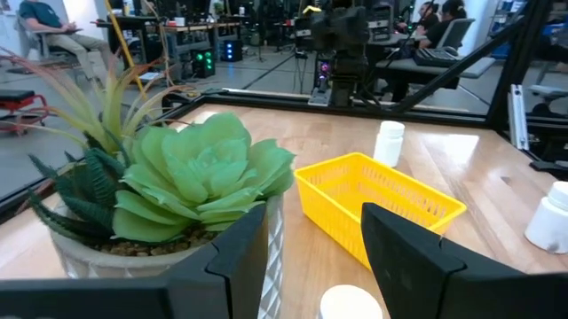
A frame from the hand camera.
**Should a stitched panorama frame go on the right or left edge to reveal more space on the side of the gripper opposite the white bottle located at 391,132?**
Left.

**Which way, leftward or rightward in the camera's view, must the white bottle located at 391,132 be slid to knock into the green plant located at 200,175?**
Leftward.

